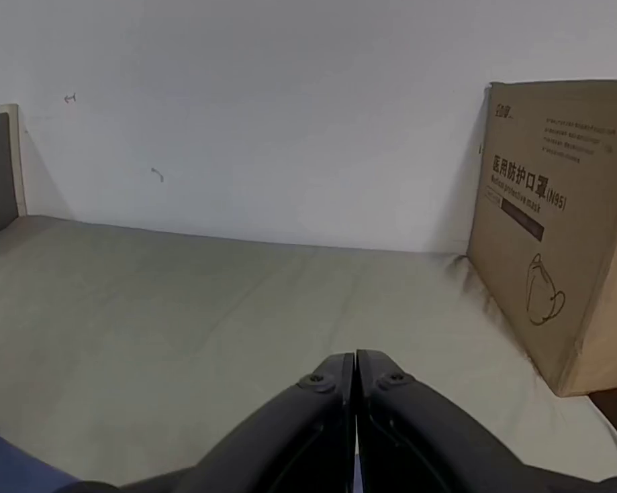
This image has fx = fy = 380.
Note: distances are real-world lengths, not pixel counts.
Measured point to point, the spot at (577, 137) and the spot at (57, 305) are 1013 millimetres apart.
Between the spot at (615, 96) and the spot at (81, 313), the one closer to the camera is the spot at (615, 96).
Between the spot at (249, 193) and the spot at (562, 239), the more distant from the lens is the spot at (249, 193).
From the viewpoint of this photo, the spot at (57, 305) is 687 millimetres away.
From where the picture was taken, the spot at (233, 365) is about 594 millimetres away.
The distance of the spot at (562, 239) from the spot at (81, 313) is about 889 millimetres.
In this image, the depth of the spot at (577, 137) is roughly 490 millimetres.
